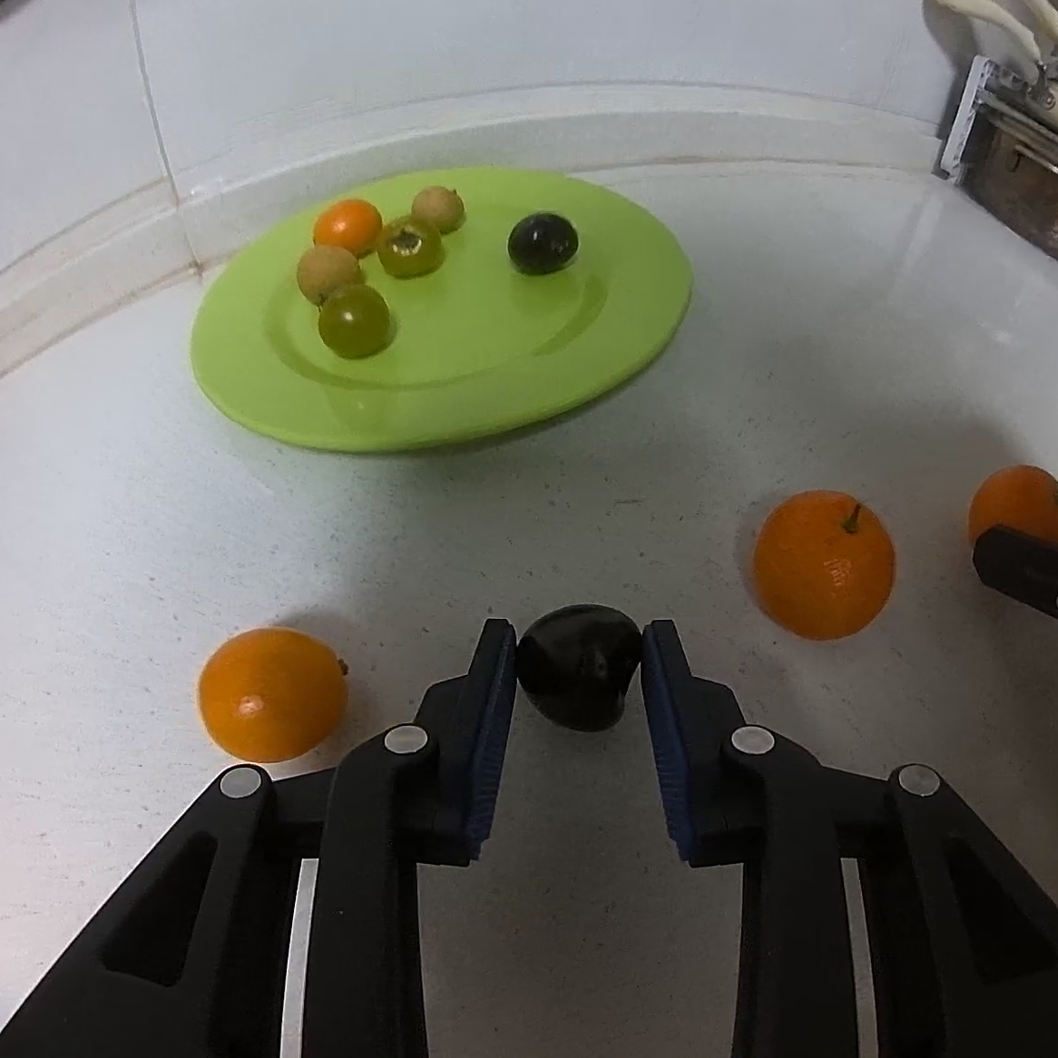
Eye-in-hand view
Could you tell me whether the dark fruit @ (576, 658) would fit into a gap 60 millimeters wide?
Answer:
Yes
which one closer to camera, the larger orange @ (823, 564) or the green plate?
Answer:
larger orange
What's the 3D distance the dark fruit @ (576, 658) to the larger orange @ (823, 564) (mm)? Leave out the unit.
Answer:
64
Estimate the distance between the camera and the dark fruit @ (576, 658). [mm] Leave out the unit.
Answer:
109
